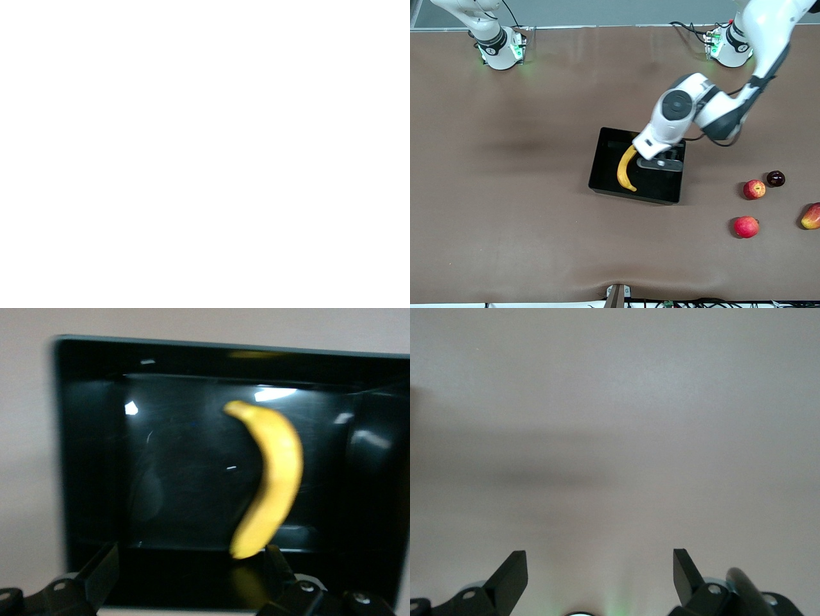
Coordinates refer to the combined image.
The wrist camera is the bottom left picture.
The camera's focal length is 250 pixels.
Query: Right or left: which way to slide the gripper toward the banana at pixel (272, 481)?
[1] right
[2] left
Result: [1]
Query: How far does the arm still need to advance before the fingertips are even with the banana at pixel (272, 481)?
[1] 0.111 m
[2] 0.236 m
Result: [1]
